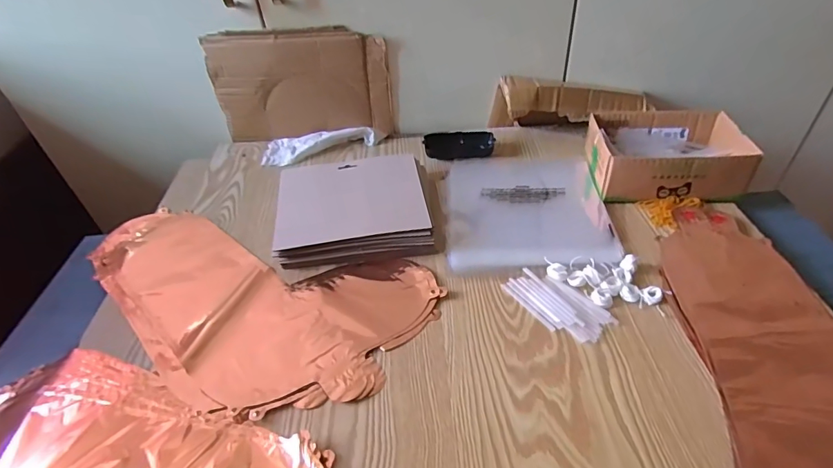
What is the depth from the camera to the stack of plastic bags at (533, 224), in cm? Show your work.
Opposite edges: (446, 250), (620, 239)
True span across the line of sight ~ 23.9 cm
Span in the image = sqrt((620 - 446)**2 + (250 - 239)**2) = 174 px
Focal length ~ 460 px
Distance = focal length * true span / span in the image = 460 * 23.9 / 174 = 63.2 cm
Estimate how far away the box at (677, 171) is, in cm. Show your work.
Opposite edges: (585, 156), (763, 153)
True span across the line of sight ~ 24.4 cm
Span in the image = sqrt((763 - 585)**2 + (156 - 153)**2) = 178 px
Distance = focal length * true span / span in the image = 460 * 24.4 / 178 = 63.1 cm
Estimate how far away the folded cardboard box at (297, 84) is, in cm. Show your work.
Opposite edges: (212, 87), (390, 78)
True span across the line of sight ~ 28.6 cm
Span in the image = sqrt((390 - 212)**2 + (87 - 78)**2) = 178 px
Distance = focal length * true span / span in the image = 460 * 28.6 / 178 = 73.9 cm
